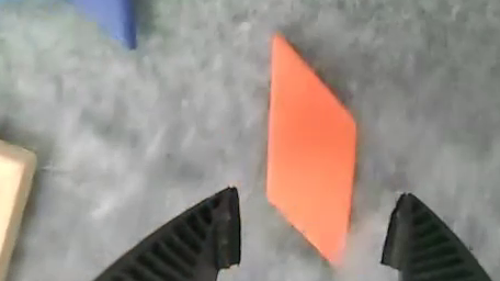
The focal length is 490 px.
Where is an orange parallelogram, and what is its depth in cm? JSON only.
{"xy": [311, 144], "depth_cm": 14.8}
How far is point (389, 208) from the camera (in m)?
0.160
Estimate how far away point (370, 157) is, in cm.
15.5
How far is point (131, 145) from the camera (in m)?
0.152
